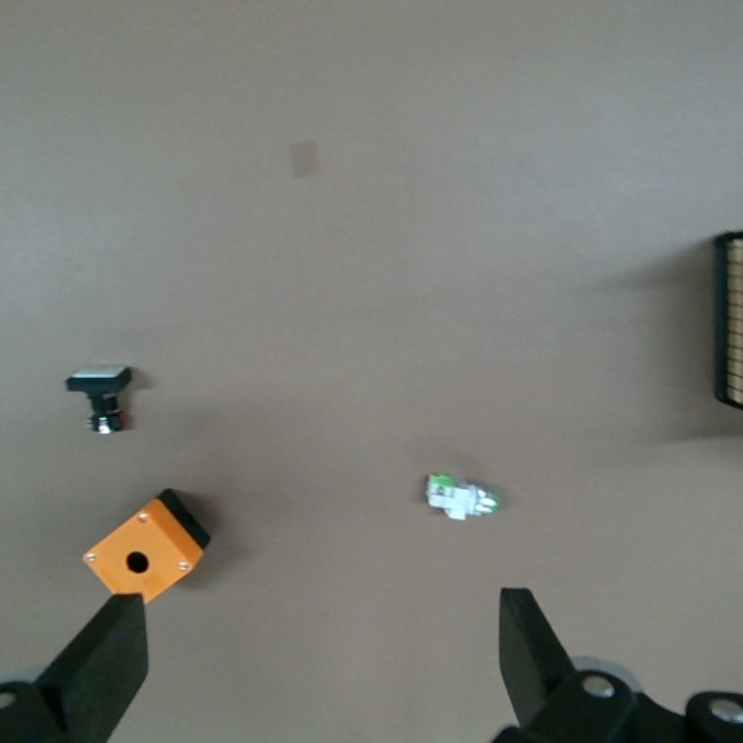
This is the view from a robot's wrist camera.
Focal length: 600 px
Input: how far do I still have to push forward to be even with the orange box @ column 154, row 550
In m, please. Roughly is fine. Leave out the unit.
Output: 0.37
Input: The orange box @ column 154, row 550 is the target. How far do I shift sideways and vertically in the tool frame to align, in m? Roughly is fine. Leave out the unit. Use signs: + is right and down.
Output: (-0.18, 0.13)
